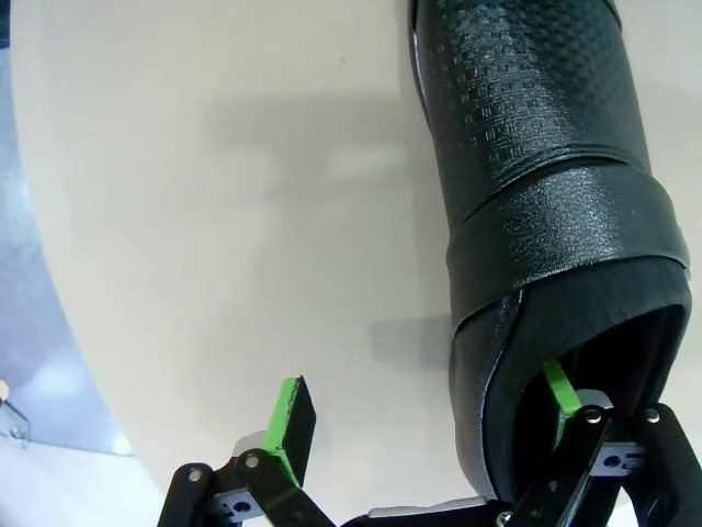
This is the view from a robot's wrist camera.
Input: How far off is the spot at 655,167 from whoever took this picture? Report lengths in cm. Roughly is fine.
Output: ~16 cm
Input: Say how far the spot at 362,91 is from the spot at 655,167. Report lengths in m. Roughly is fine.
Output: ~0.15 m
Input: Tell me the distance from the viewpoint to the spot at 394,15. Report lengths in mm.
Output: ~135 mm
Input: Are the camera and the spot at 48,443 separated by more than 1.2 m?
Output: yes
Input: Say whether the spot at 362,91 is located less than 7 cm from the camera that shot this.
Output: no
